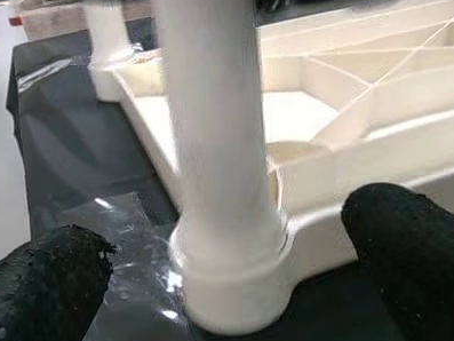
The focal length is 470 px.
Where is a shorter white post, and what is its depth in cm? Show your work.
Location: (112, 50)
Edge pixels: (93, 51), (132, 48)
Apparent size = √((132 - 93)² + (51 - 48)²) = 39 px
Physical size ≈ 3.9 cm
Depth = focal length · physical size / apparent size = 470 · 3.9 / 39 = 47.0 cm
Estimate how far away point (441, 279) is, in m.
0.071
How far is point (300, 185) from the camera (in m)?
0.205
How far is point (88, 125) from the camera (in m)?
0.441
